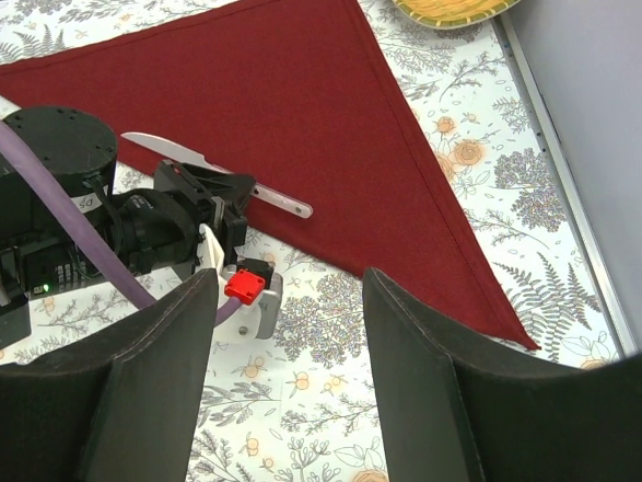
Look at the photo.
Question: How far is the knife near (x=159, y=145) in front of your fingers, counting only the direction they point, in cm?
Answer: about 27.2 centimetres

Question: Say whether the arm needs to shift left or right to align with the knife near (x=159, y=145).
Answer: left

